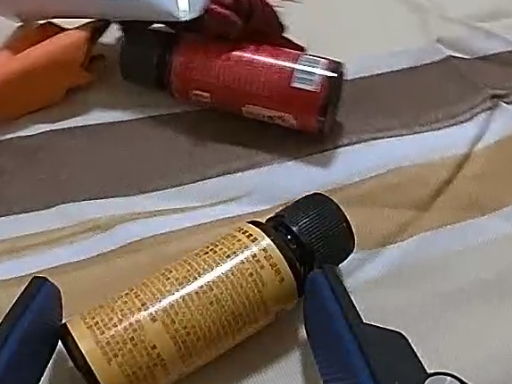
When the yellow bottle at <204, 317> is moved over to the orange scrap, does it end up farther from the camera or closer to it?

farther

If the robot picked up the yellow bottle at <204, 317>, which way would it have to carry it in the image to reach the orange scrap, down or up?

up

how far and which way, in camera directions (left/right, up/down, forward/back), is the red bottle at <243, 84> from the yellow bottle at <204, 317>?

right: 1.4 centimetres, up: 5.4 centimetres, forward: 5.0 centimetres

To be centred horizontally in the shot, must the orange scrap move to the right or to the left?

right

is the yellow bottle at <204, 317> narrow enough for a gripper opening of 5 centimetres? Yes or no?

yes

